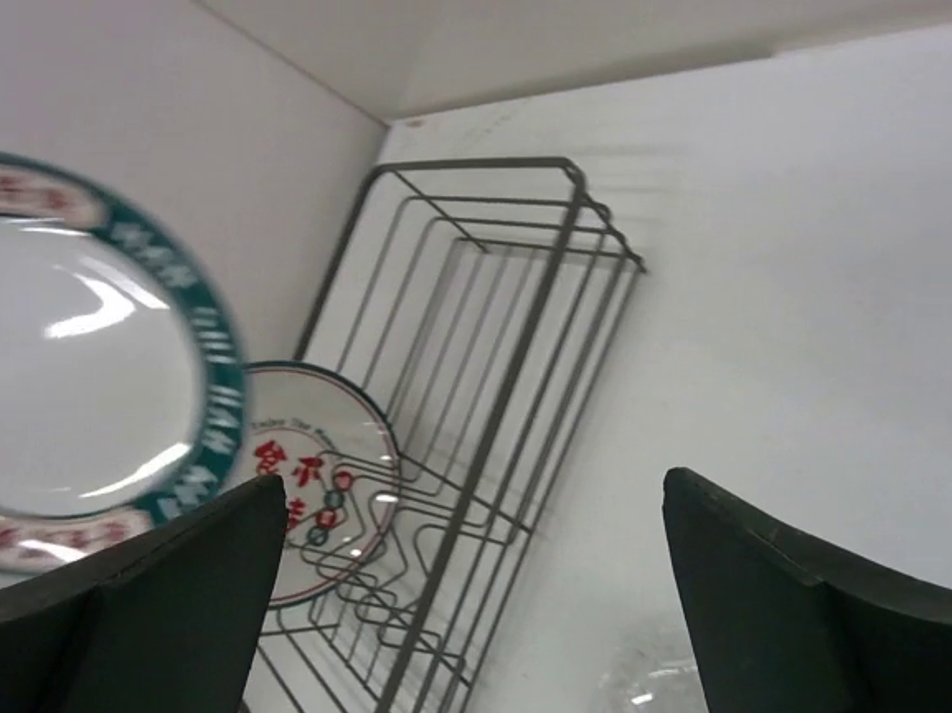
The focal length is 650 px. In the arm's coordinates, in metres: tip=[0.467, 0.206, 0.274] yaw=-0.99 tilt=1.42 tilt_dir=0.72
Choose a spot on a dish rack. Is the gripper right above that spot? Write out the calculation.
Dish rack: pixel (469, 306)
Spot straight below the gripper: (835, 615)
Error right in the picture ≈ -0.231 m
Error up in the picture ≈ 0.288 m
Picture right, in the arm's axes = (cos(yaw), sin(yaw)) = (cos(-0.99), sin(-0.99)) = (0.549, -0.836)
Picture up, in the arm's axes = (-sin(yaw), cos(yaw)) = (0.836, 0.549)
Move = error right * picture right + error up * picture up = -0.231 * (0.549, -0.836) + 0.288 * (0.836, 0.549) = (0.114, 0.351) m
Goal = tip + move = (0.467, 0.206) + (0.114, 0.351) = (0.581, 0.557) m
Distance to move = sqrt(0.114^2 + 0.351^2) = 0.369 m
Lined up (within 0.02 m)? 0.369 >= 0.02, so no
